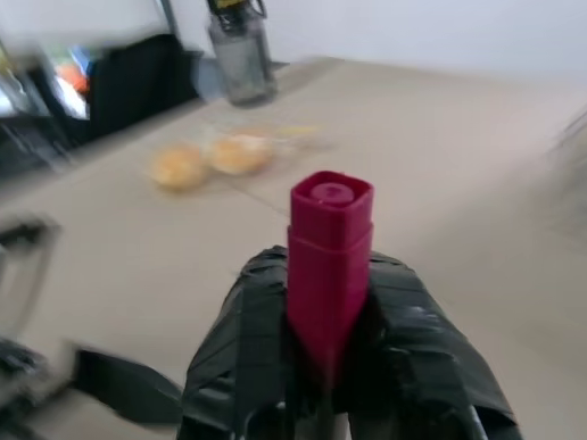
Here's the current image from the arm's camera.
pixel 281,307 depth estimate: 6.6 cm
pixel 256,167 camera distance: 48.9 cm
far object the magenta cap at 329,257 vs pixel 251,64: Pixel 251,64
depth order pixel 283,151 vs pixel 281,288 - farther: Pixel 283,151
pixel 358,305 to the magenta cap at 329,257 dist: 1.1 cm
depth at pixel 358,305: 6.6 cm
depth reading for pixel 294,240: 6.1 cm
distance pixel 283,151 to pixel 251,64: 23.7 cm
